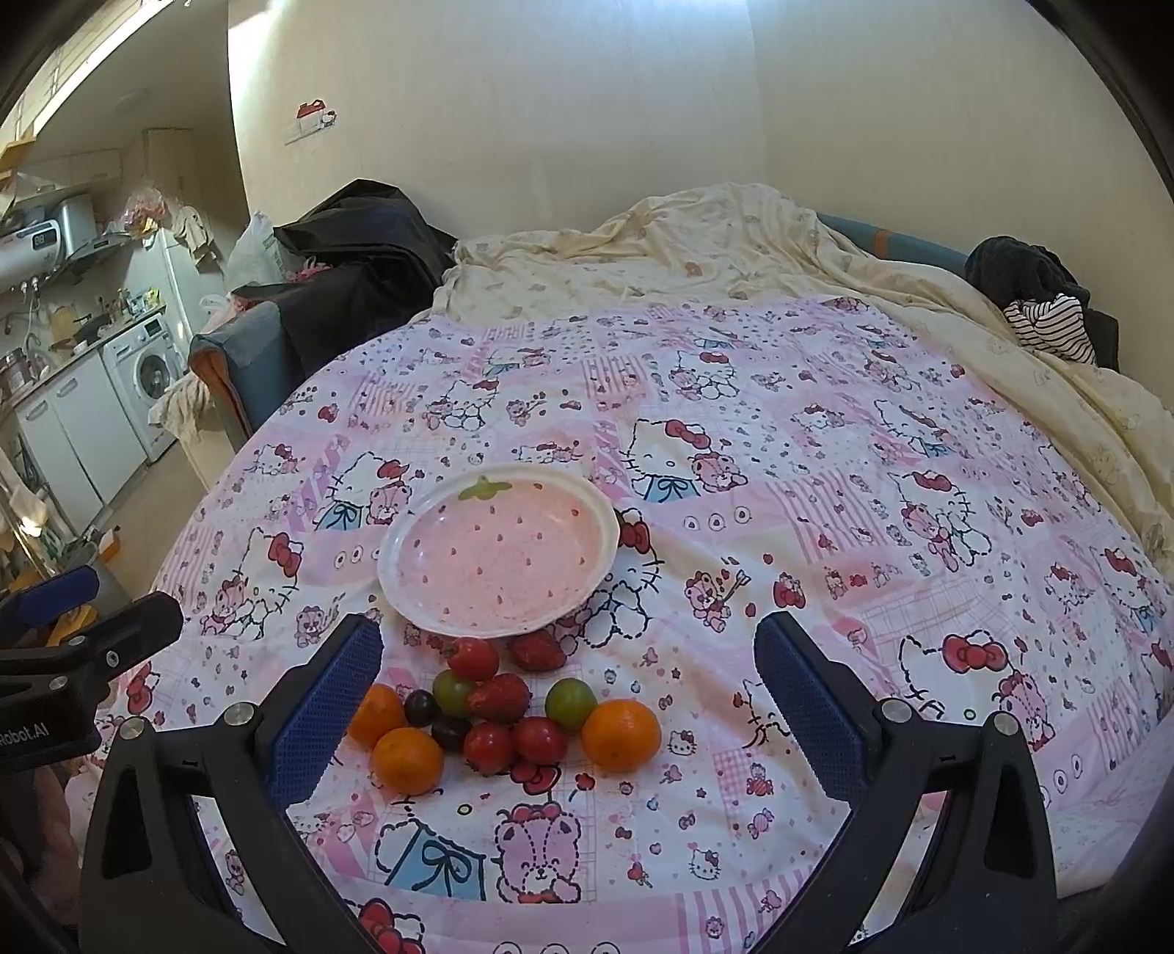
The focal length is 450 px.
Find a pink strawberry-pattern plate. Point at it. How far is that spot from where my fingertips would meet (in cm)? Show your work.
Where the fingertips would meet: at (572, 612), depth ≈ 12.9 cm
Pink strawberry-pattern plate: at (608, 546), depth ≈ 34.9 cm
Forward = object depth - fingertip depth = 34.9 - 12.9 = 22.0 cm
Right of the fingertips ≈ 3.0 cm
Down from the fingertips ≈ 0.9 cm
Distance = sqrt(forward^2 + right^2 + down^2) = sqrt(22.0^2 + 3.0^2 + 0.9^2) = 22.2 cm
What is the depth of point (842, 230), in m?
1.010
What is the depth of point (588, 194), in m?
1.375
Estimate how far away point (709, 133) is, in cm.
123.5
